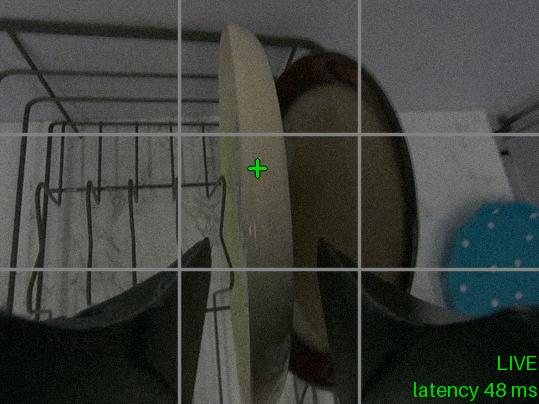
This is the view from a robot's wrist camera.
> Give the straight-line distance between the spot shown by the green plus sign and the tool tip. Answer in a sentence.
The straight-line distance between the gripper tips and the spot shown by the green plus sign is 5.1 cm.
